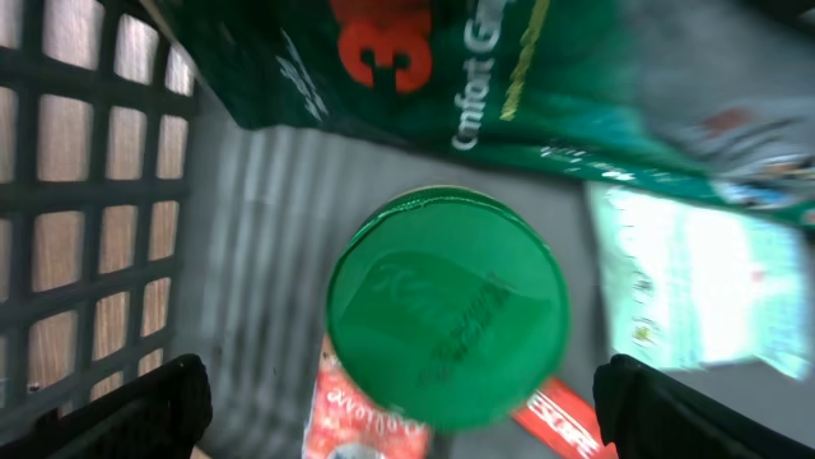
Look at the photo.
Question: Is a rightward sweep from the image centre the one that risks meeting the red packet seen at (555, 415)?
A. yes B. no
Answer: A.

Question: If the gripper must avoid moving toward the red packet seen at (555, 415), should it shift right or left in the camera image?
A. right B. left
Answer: B.

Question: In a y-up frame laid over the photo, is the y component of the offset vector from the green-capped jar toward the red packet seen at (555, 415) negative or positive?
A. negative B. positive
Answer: A.

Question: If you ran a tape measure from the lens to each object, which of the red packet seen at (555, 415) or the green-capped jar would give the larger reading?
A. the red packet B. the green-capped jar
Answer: A.

